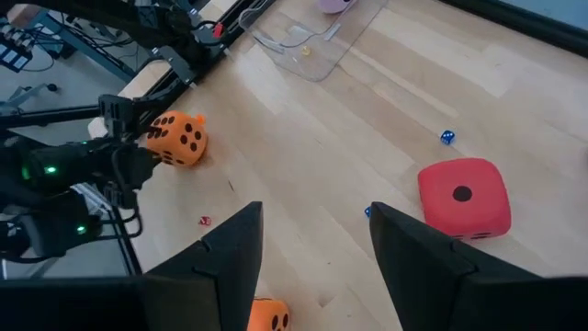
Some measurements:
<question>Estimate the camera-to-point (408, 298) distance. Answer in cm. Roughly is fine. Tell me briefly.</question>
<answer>Point (408, 298) sits about 8 cm away.</answer>
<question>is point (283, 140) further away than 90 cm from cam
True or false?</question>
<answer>False</answer>
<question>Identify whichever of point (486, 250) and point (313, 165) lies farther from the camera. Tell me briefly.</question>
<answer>Point (313, 165) is further away.</answer>
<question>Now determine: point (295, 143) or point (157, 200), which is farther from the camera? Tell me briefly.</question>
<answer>Looks like point (157, 200).</answer>
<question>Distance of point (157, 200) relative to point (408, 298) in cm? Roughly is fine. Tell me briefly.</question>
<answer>It comes to 60 cm.</answer>
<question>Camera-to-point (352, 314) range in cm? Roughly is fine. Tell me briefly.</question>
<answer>39 cm, roughly.</answer>
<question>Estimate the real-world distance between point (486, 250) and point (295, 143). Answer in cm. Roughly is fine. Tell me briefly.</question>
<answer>Roughly 31 cm in a straight line.</answer>
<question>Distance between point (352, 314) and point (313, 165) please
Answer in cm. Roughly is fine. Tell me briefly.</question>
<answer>Approximately 22 cm.</answer>
